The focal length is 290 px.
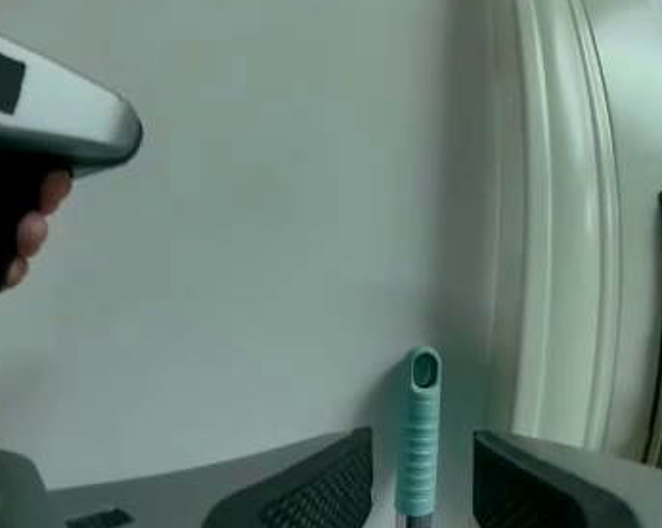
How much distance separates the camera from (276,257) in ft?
0.623

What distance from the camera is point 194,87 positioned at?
0.717 feet

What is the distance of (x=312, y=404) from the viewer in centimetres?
17.5

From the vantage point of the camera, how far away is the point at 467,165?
180mm

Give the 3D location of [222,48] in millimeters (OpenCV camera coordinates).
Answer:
(-100, -177, 221)

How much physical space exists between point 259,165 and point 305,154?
3.2 cm

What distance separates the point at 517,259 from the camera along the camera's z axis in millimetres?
157

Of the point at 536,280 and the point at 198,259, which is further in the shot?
the point at 198,259

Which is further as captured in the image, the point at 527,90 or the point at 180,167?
the point at 180,167

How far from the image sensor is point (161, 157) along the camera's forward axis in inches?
8.40

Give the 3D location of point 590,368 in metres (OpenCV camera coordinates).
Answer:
(0.184, 0.077, 0.146)

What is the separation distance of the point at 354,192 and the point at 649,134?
30.1 cm

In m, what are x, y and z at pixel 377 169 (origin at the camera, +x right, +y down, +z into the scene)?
(0.029, -0.063, 0.188)

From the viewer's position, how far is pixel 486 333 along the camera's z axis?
0.539ft

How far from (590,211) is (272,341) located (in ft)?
0.807

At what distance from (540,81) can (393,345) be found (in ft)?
0.703

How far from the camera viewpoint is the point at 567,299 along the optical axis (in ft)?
0.490

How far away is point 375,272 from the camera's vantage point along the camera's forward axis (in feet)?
0.590

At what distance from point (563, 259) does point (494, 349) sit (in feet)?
0.259

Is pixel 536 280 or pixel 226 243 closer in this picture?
pixel 536 280

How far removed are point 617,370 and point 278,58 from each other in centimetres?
37.2
